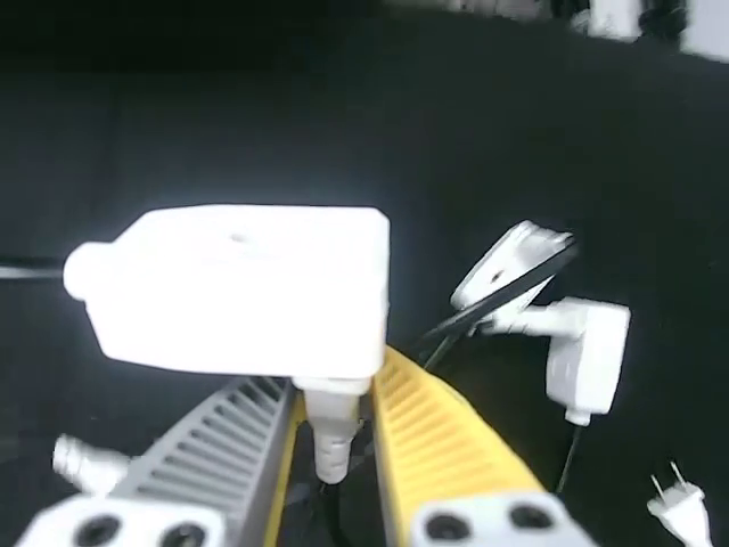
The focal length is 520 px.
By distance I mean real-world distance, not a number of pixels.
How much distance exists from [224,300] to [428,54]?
227mm

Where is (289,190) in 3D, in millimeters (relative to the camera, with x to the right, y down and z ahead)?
(-30, -37, 254)

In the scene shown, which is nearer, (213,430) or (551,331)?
(213,430)

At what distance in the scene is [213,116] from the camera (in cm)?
25.6

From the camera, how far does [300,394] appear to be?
0.120 m

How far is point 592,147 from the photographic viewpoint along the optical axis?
0.914 ft

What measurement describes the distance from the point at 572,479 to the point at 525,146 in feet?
0.544

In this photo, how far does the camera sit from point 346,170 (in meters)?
0.259

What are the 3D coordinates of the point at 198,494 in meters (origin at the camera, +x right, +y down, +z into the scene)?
(-0.024, 0.036, 0.083)

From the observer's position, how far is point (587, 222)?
10.63 inches

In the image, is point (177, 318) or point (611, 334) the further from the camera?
point (611, 334)

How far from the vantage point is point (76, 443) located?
0.729 ft

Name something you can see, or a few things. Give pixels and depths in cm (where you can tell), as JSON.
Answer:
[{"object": "white plug", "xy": [326, 439]}, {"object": "white outlet socket block", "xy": [239, 285], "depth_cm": 9.2}]

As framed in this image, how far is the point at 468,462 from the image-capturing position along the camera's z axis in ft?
0.302

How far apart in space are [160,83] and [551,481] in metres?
0.267

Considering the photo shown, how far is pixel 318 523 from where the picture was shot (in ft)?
0.745

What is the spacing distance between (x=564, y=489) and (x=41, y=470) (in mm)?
232

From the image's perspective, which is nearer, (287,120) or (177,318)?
(177,318)
